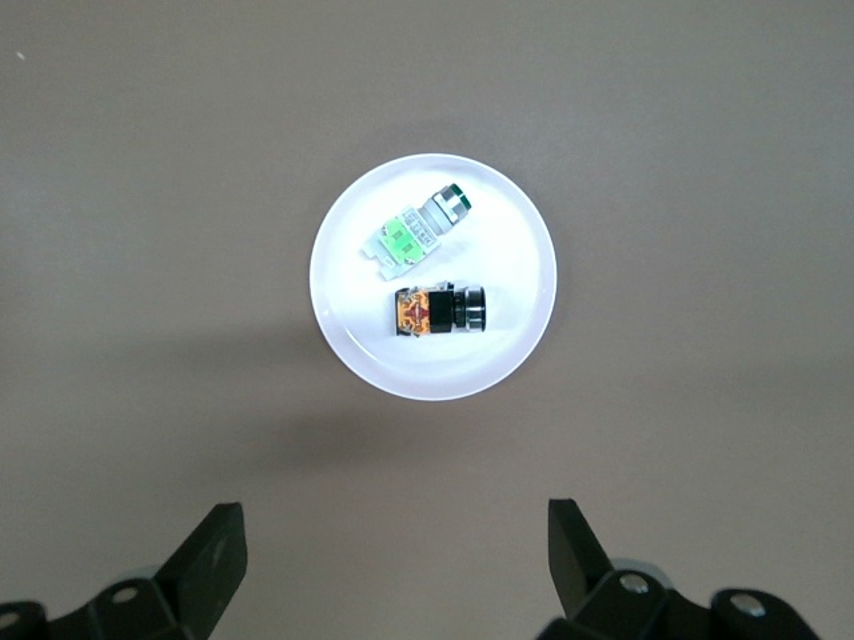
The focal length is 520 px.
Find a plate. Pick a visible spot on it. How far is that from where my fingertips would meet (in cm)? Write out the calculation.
Where the fingertips would meet: at (395, 509), depth ≈ 16.4 cm
Plate: at (499, 250), depth ≈ 39.8 cm
Forward = object depth − fingertip depth = 39.8 − 16.4 = 23.4 cm
Right of the fingertips ≈ 6.4 cm
Down from the fingertips ≈ -11.5 cm
Straight-line distance = √(forward² + right² + down²) = √(23.4² + 6.4² + (-11.5)²) = 26.8 cm
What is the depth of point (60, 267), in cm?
39.8
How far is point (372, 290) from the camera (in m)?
0.402
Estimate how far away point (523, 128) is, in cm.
38.7
